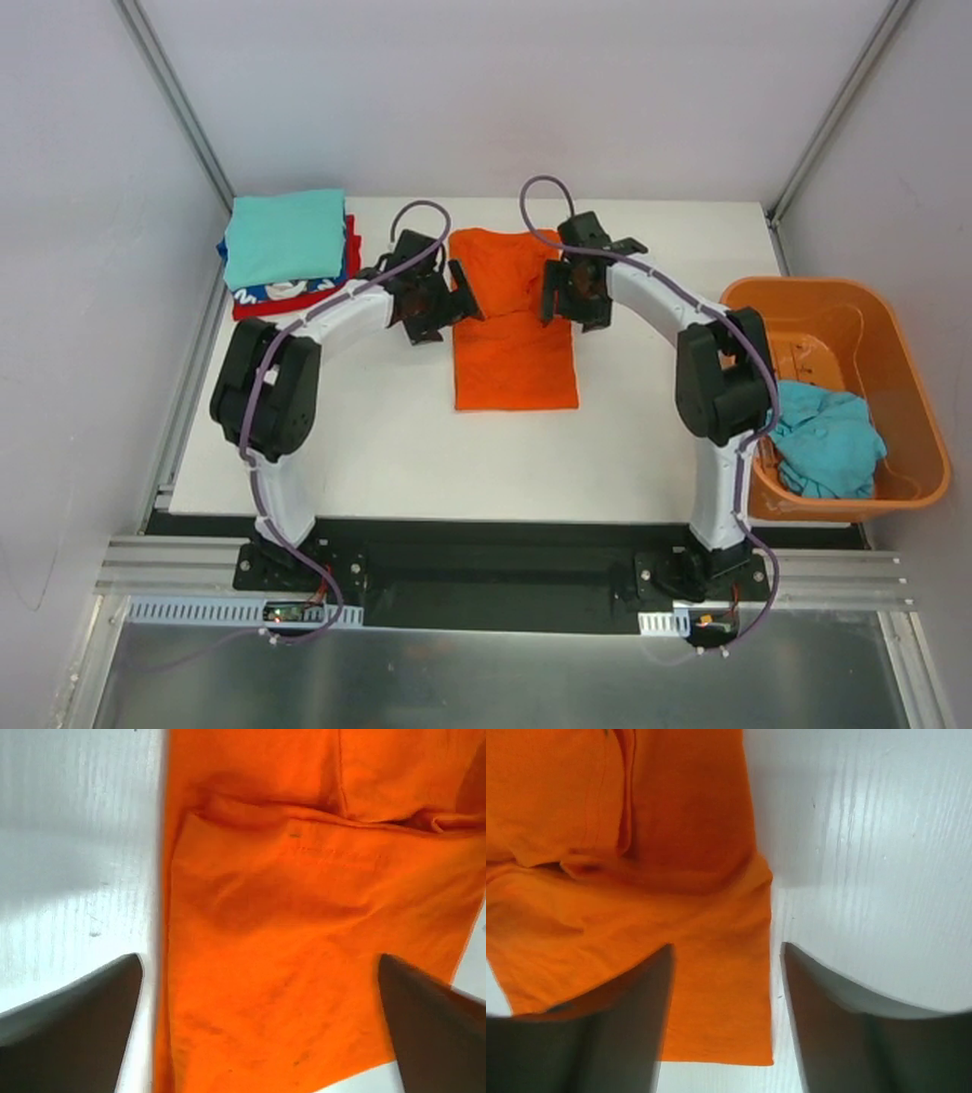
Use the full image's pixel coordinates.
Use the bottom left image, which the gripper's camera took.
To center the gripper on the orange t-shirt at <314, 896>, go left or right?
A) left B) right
B) right

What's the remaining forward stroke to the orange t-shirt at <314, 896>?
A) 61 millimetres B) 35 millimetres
A) 61 millimetres

